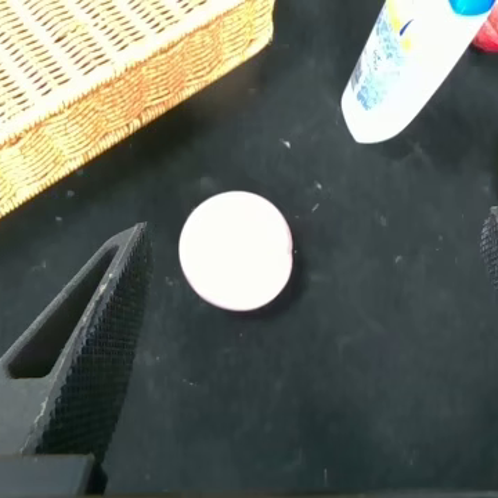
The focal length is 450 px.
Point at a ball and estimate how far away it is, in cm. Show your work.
Pixel: (237, 249)
Endpoints: (236, 191), (236, 310)
Span in pixels = 310 − 191 = 119 px
True span ≈ 6.7 cm
Depth = focal length × true span / span in pixels = 450 × 6.7 / 119 = 25.3 cm
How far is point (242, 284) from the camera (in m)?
0.250
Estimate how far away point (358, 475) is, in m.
0.257
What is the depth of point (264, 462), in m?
0.252
